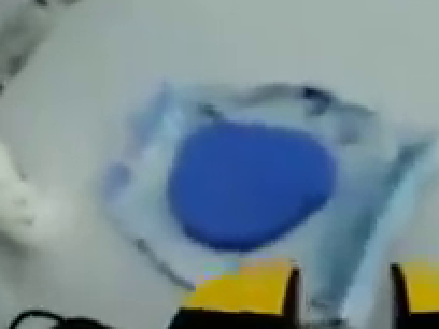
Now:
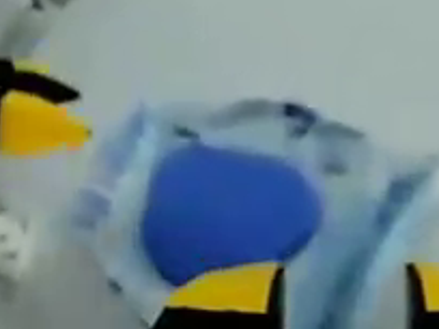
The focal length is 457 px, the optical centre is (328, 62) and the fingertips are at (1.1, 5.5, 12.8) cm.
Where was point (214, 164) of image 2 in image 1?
[237, 138]
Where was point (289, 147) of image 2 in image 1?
[307, 122]
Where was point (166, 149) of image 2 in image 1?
[192, 127]
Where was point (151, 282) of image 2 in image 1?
[178, 240]
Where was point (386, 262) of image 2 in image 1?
[395, 215]
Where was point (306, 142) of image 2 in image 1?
[323, 119]
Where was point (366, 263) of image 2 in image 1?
[377, 216]
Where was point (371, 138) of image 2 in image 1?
[381, 115]
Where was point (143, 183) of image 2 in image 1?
[168, 155]
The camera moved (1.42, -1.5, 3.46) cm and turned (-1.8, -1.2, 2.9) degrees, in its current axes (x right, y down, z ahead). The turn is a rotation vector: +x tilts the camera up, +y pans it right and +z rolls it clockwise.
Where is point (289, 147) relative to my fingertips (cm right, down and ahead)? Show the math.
Same point in image 1: (307, 122)
Lens distortion: small
Corrected for the turn = (307, 122) rotated by (1.8, 1.2, -2.9) degrees = (319, 108)
Shift in y = 108 - 147 = -39 px
Pixels from centre = 108 - 62 = 46 px
Depth = (focal length * move down - pixels from centre * move ahead) / shift = (457 * (-1.5) - 46 * 3.46) / (-39) = (-685.5 - 159.16) / (-39) = -844.66 / (-39) = 21.7 cm
Right of the camera = (x - centre x) * depth / focal length = (289 - 328) * 21.7 / 457 = -1.9 cm
Down from the camera = (y - centre y) * depth / focal length = (147 - 62) * 21.7 / 457 = 4.0 cm
Offset = (right, down, depth) - fingertips = (-1.9, 4.0, 21.7) - (1.1, 5.5, 12.8) = (-3.0, -1.5, 8.9) cm
Between the fingers? no
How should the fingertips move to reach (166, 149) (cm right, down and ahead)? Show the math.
Same point in image 1: (192, 127)
Lens distortion: too large to triangulate
Estimated depth ≈ 25.5 cm
Right of the camera ≈ -9.6 cm
Down from the camera ≈ 5.2 cm
Offset = (right, down, depth) - fingertips = (-9.6, 5.2, 25.5) - (1.1, 5.5, 12.8) = (-10.7, -0.3, 12.7) cm
Between the fingers? no
